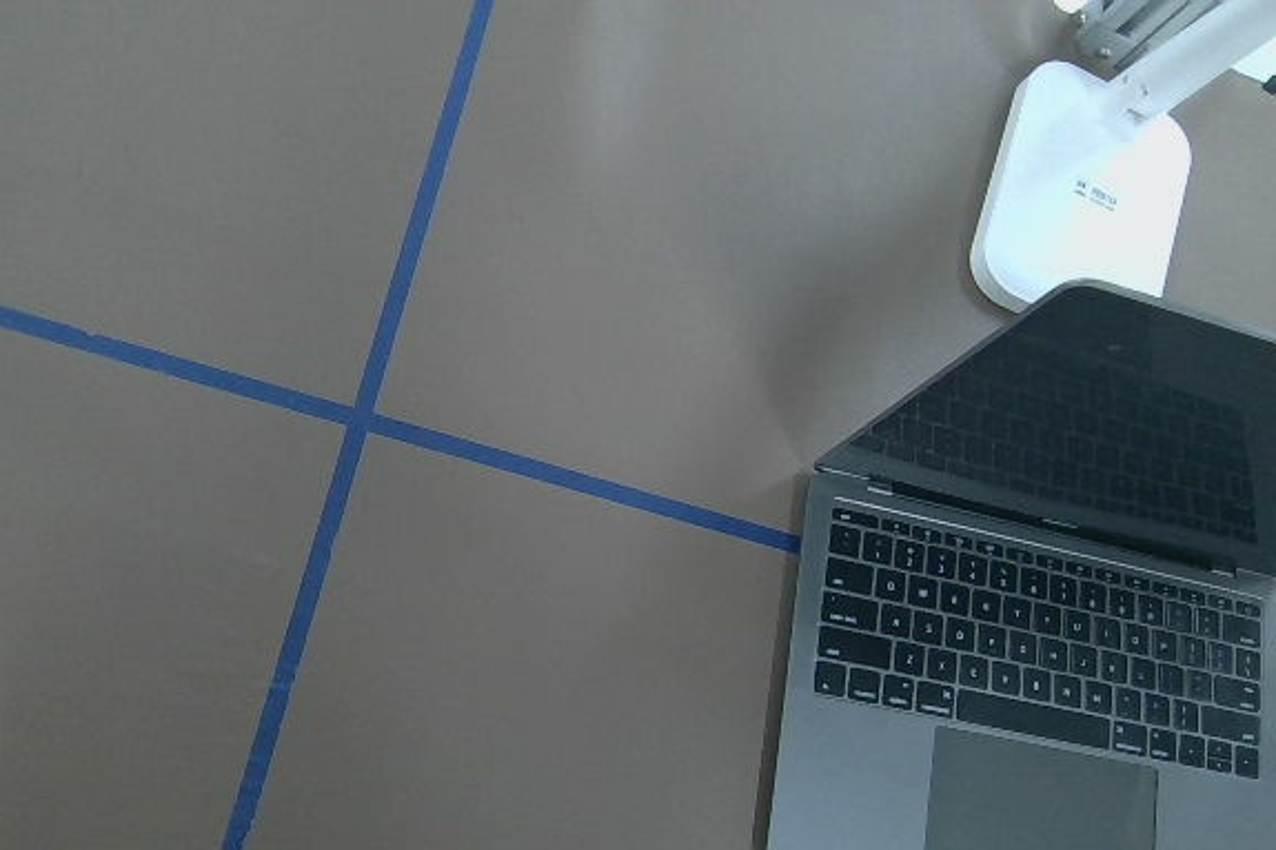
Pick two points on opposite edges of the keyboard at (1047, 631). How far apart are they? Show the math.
Physical size ≈ 10.6 cm
Opposite edges: (1027, 734), (1064, 553)
Size in the image = √((1064 − 1027)² + (734 − 553)²) = 185 px
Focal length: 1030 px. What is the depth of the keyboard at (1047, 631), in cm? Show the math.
Distance from the camera = focal length × physical size / size in the image = 1030 × 10.6 / 185 = 59.0 cm
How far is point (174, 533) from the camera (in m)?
0.491
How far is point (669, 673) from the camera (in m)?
0.529
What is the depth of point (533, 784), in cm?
50.4
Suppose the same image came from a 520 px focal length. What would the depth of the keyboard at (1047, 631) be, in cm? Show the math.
Distance from the camera = focal length × physical size / size in the image = 520 × 10.6 / 185 = 29.8 cm
